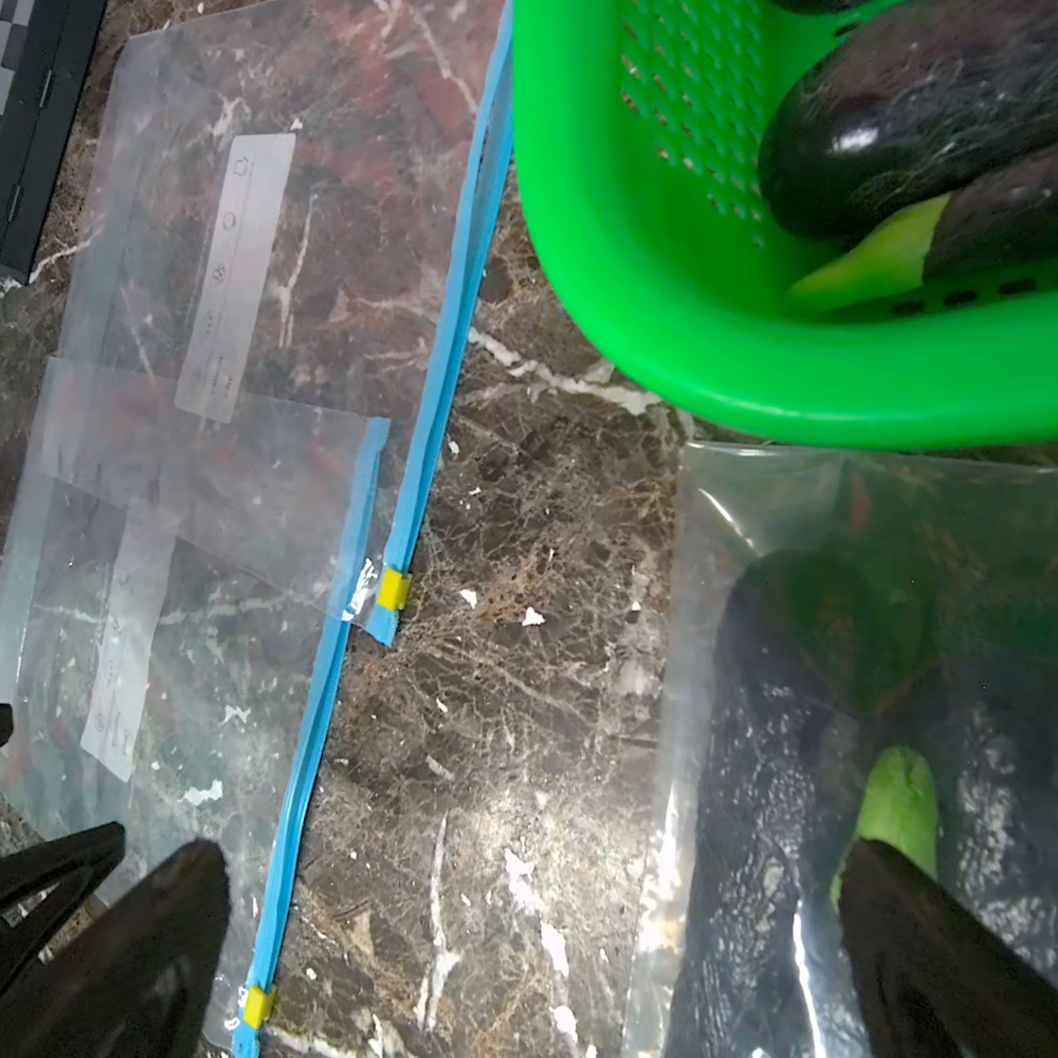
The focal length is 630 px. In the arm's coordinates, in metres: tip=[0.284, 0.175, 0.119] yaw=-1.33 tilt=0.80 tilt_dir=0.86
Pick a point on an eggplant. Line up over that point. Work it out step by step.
Eggplant: at (1022, 52)
Where the gripper would land: (721, 750)
Offset right in the picture ≈ 0.078 m
Offset up in the picture ≈ 0.141 m
Picture right, in the arm's axes = (cos(yaw), sin(yaw)) = (cos(-1.33), sin(-1.33)) = (0.238, -0.971)
Picture up, in the arm's axes = (-sin(yaw), cos(yaw)) = (0.971, 0.238)
Move = offset right × picture right + offset up × picture up = 0.078 × (0.238, -0.971) + 0.141 × (0.971, 0.238) = (0.155, -0.042) m
Goal = tip + move = (0.284, 0.175) + (0.155, -0.042) = (0.439, 0.133) m
Length of the move = √(0.155² + (-0.042)²) = 0.161 m
Lined up already (within 0.02 m)? 0.161 ≥ 0.02, so no
